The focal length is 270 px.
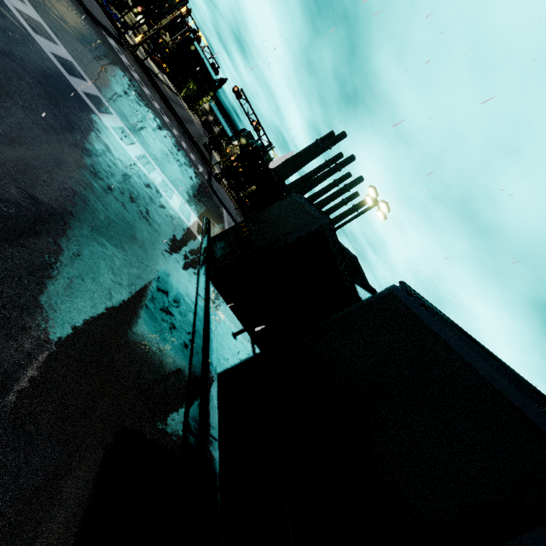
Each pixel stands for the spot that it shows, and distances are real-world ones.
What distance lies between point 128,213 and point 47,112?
10.5ft

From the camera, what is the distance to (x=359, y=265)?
64.2m

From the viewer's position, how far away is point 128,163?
1082 cm

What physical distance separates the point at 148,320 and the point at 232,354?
10.8 feet

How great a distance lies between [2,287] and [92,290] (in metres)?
1.51

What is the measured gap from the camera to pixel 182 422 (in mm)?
5352

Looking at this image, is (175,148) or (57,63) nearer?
(57,63)

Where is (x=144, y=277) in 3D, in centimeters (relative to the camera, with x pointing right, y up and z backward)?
(-335, -12, -711)

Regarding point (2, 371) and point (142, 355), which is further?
point (142, 355)

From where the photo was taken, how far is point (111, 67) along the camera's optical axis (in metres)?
18.1

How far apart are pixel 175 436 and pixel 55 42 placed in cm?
1547

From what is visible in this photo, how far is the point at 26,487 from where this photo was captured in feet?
9.16

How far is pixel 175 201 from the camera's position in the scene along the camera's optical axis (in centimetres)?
1379

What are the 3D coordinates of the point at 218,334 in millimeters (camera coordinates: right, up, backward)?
(-1713, -1956, -8633)

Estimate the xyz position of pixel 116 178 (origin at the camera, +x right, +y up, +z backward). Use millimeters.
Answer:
(-5156, 3105, -8992)

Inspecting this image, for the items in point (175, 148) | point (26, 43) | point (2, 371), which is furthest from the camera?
point (175, 148)

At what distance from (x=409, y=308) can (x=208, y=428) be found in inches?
180

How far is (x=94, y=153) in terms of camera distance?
859 centimetres

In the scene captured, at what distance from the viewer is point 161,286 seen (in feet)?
25.2

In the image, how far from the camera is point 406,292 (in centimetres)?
355

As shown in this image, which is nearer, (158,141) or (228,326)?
(228,326)

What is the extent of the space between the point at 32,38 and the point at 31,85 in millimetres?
3733

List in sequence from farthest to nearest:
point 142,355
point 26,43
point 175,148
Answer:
point 175,148 → point 26,43 → point 142,355
